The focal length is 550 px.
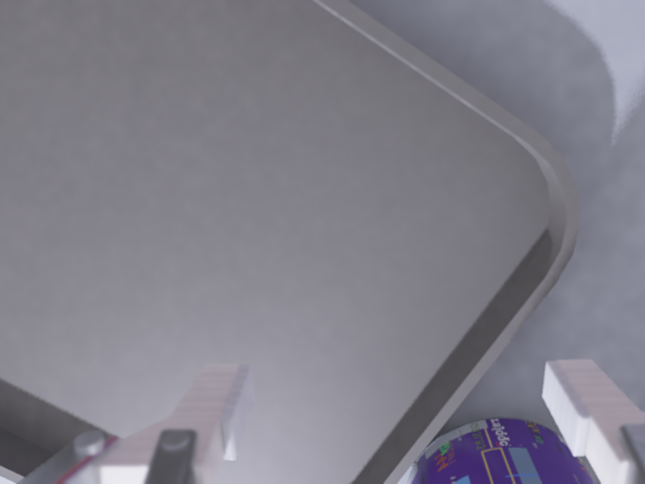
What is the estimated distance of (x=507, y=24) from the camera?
17.1 cm

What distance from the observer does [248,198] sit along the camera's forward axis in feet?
0.624

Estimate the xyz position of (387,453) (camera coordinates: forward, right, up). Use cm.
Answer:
(21.4, 2.6, -8.3)

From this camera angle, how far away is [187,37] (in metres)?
0.176

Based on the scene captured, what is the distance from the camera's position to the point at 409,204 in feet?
0.614

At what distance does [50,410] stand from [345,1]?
0.609ft

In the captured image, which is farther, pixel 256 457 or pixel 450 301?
pixel 256 457

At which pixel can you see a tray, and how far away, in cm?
(223, 230), 19.4 cm

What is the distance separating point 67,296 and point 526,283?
16.4 centimetres

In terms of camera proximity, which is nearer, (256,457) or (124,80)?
(124,80)

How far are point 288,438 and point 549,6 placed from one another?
18.1 cm

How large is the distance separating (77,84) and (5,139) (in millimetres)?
32

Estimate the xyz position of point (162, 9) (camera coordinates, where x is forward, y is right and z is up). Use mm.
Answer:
(174, -49, 72)

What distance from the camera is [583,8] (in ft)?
0.551

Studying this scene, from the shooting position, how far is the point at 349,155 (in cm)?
18.4

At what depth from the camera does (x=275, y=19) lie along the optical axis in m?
0.173

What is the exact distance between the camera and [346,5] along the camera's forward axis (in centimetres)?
15.6
